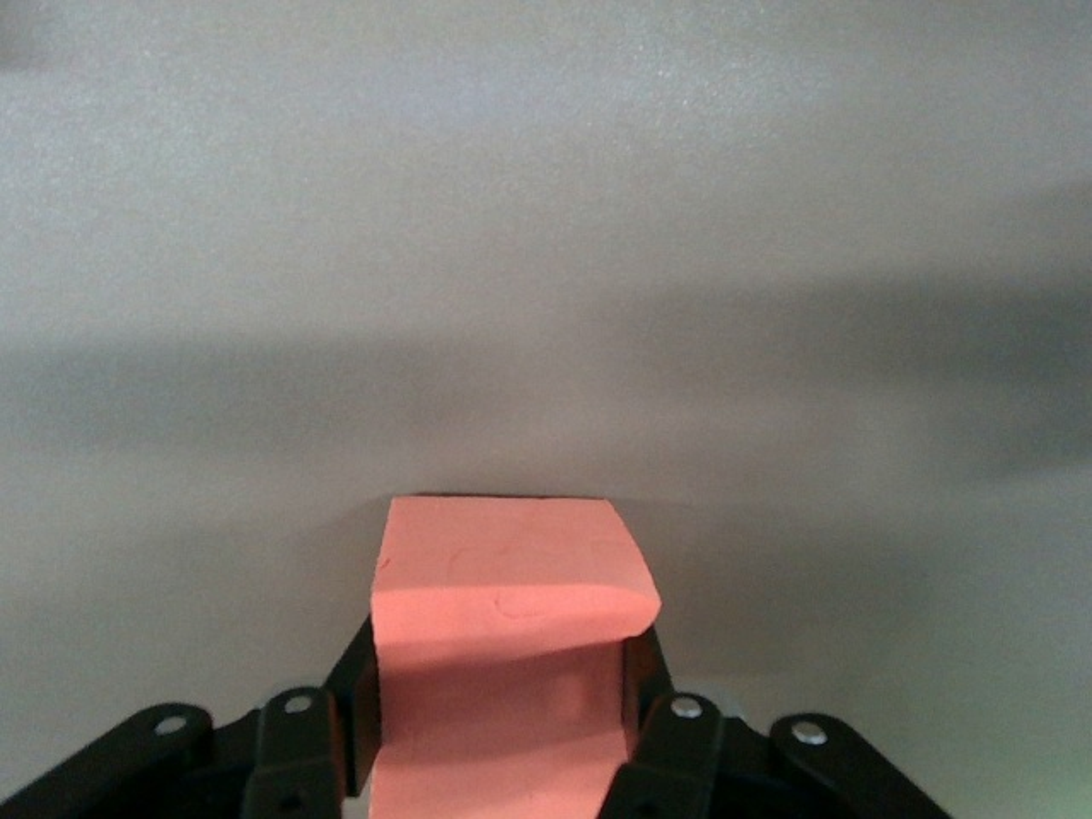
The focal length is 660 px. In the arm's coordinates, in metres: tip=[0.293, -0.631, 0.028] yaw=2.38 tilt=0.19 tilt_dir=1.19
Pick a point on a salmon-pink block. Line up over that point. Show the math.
Salmon-pink block: pixel (509, 657)
Where the gripper would land: (509, 666)
Error right in the image ≈ 0.000 m
Error up in the image ≈ 0.018 m
Image right, in the arm's axes = (cos(yaw), sin(yaw)) = (cos(2.38), sin(2.38)) = (-0.724, 0.690)
Image up, in the arm's axes = (-sin(yaw), cos(yaw)) = (-0.690, -0.724)
Move = error right × image right + error up × image up = 0.000 × (-0.724, 0.690) + 0.018 × (-0.690, -0.724) = (-0.012, -0.013) m
Target = tip + move = (0.293, -0.631) + (-0.012, -0.013) = (0.281, -0.644) m
Distance to move = √((-0.012)² + (-0.013)²) = 0.018 m
Already lined up (within 0.02 m)? 0.018 < 0.02, so yes
